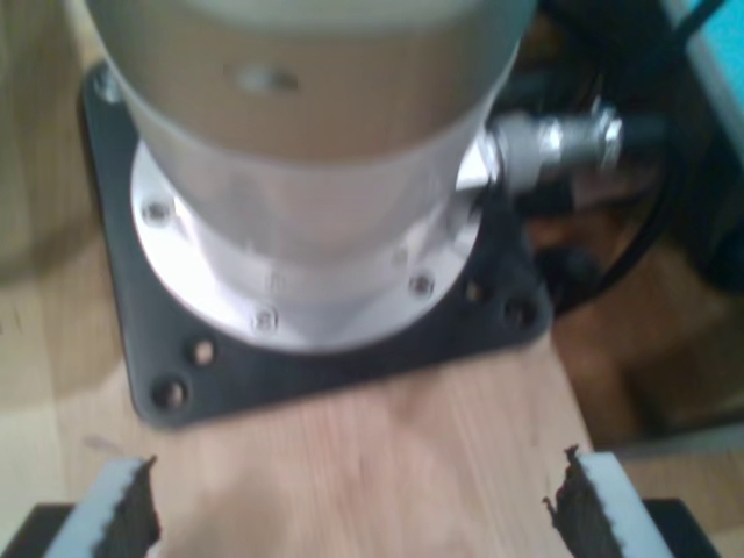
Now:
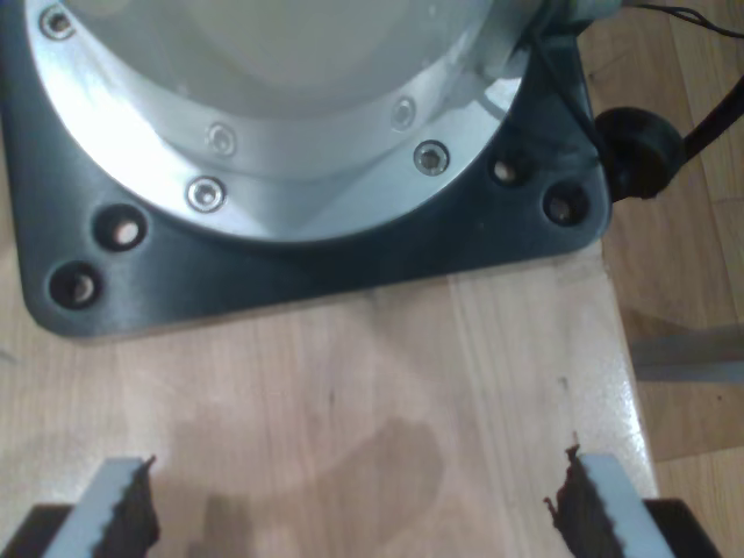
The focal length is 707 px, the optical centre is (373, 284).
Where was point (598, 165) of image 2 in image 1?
[540, 285]
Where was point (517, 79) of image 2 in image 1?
[475, 232]
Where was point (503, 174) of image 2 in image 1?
[473, 295]
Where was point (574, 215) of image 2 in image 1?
[526, 319]
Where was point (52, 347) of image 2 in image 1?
[152, 437]
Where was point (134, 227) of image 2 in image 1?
[210, 344]
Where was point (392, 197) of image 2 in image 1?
[397, 308]
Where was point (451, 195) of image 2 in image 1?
[438, 307]
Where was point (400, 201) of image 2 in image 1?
[403, 312]
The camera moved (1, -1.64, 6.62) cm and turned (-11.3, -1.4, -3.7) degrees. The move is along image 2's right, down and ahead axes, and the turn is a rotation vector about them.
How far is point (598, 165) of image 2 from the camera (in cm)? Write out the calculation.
In image 1: (540, 285)
Lens distortion: small
Corrected for the turn = (540, 285) rotated by (11.3, 1.4, 3.7) degrees = (566, 155)
Shift in x = 566 - 598 = -32 px
Pixels from centre = 566 - 373 = 193 px
Depth = (focal length * move right - pixels from centre * move ahead) / shift = (707 * 1 - 193 * 6.62) / (-32) = (707 - 1277.66) / (-32) = -570.66 / (-32) = 17.8 cm
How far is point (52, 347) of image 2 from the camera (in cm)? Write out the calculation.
In image 1: (152, 437)
Lens distortion: small
Corrected for the turn = (152, 437) rotated by (11.3, 1.4, 3.7) degrees = (170, 281)
Shift in x = 170 - 52 = 118 px
Pixels from centre = 170 - 373 = -203 px
Depth = (focal length * move right - pixels from centre * move ahead) / shift = (707 * 1 - (-203) * 6.62) / 118 = (707 - (-1343.86)) / 118 = 2050.86 / 118 = 17.4 cm
